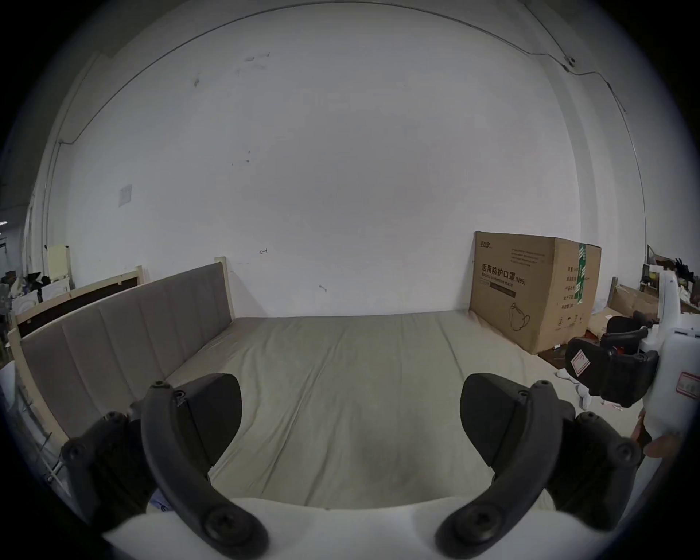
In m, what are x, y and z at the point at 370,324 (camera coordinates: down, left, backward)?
(0.224, -0.103, -1.054)

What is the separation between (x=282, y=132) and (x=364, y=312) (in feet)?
3.766

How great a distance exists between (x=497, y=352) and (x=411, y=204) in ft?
2.769

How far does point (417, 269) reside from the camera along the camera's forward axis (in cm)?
113.7

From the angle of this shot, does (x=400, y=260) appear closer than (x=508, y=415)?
No

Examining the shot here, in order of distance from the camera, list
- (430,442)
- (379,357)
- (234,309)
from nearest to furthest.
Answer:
(430,442) → (379,357) → (234,309)

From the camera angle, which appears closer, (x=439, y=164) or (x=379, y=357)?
(x=379, y=357)

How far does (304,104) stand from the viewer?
0.894 meters

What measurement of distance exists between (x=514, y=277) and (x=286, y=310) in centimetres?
123.6

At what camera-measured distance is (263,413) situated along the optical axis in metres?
0.464

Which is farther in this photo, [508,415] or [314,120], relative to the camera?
[314,120]

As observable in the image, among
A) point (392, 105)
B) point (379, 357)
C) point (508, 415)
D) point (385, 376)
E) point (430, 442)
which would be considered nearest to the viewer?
point (508, 415)

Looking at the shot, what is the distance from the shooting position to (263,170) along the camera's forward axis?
991 mm

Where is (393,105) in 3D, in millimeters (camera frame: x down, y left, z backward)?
(-1008, -248, -895)

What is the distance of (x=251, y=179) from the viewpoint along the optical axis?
1000 mm

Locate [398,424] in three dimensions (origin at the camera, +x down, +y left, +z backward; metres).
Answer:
(0.362, -0.122, -0.433)

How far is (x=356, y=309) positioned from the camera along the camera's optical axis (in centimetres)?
118.3

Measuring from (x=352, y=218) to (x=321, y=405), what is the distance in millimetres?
884

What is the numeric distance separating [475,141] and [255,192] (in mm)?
1352

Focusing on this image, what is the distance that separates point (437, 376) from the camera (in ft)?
1.990

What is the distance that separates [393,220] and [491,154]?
0.811 meters

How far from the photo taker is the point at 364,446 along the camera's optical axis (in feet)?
1.232

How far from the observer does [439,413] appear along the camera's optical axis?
449 millimetres
